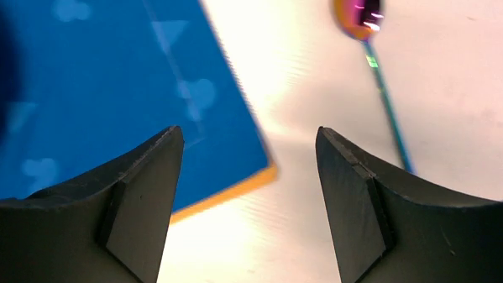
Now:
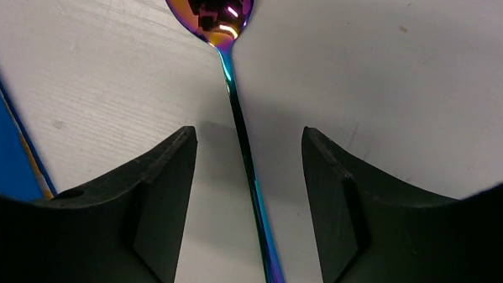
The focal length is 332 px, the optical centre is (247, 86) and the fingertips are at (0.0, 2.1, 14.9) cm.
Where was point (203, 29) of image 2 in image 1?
[353, 25]
